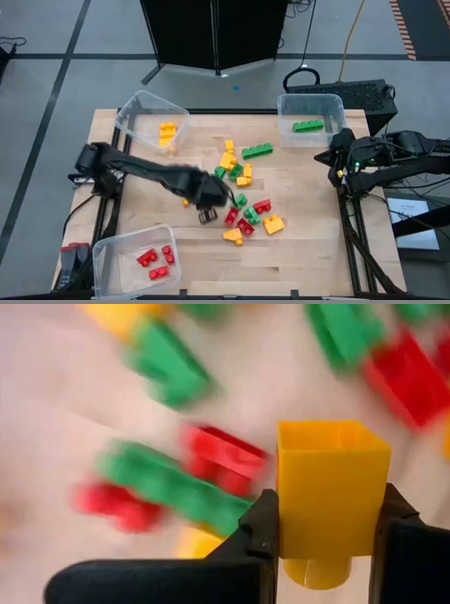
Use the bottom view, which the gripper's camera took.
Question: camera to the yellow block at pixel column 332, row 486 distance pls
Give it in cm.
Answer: It's roughly 8.3 cm from the lens.

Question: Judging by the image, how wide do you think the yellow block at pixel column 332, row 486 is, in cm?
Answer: About 3.2 cm across.

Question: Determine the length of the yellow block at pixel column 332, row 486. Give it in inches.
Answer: About 2.5 in, I think.

